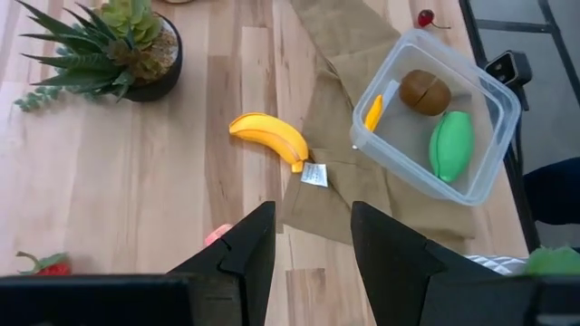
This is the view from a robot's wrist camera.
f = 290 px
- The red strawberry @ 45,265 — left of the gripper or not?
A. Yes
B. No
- A. Yes
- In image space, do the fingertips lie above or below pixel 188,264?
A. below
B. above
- B. above
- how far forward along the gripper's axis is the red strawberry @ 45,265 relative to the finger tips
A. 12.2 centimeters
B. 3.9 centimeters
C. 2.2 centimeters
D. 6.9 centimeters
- A. 12.2 centimeters
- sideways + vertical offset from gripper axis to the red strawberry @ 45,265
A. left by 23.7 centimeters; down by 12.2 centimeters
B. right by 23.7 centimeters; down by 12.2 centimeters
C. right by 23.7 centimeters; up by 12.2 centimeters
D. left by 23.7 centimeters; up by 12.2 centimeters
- A. left by 23.7 centimeters; down by 12.2 centimeters
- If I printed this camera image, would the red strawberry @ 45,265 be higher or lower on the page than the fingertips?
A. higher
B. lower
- B. lower
